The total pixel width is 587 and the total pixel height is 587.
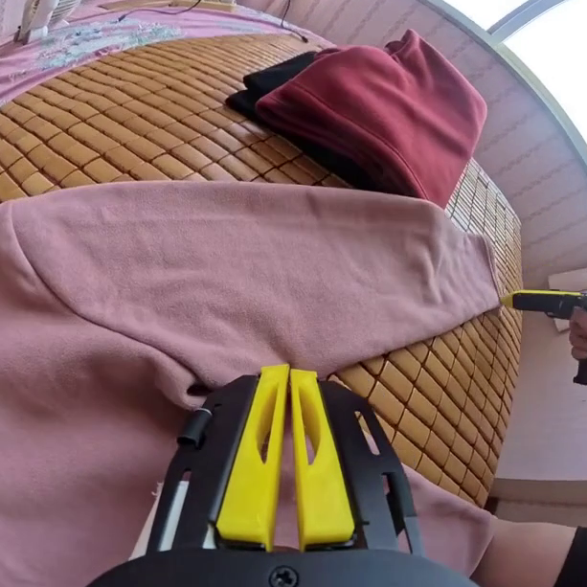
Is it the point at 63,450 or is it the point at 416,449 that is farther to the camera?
the point at 416,449

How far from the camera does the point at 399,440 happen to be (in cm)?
21.9

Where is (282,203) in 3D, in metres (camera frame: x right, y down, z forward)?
(-0.010, -0.086, 0.256)

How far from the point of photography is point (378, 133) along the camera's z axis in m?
0.285

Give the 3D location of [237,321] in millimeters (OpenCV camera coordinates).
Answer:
(-42, 20, 197)

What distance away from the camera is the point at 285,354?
0.204 m

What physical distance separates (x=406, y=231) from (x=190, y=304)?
0.827 feet

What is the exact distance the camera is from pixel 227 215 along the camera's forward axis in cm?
23.5

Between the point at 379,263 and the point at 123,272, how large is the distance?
0.243 m

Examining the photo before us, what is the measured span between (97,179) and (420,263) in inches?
14.07

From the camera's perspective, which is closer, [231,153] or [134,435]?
[134,435]

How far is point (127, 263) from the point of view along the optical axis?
0.183m

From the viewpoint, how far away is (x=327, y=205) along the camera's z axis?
0.272 m

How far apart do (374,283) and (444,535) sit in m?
0.300

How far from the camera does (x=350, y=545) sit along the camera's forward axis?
0.046 meters

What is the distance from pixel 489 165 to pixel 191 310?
62.35 inches

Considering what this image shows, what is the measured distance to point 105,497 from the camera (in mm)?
116

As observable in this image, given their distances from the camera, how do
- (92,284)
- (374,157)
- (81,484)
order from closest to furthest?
(81,484), (92,284), (374,157)

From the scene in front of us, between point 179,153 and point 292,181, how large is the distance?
12.8cm

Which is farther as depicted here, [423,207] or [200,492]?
[423,207]

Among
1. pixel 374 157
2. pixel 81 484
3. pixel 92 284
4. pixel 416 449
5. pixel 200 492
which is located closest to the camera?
pixel 200 492

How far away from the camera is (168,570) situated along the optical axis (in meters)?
0.031

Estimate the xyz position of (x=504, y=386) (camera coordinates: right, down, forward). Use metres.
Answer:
(0.341, 0.125, 0.334)
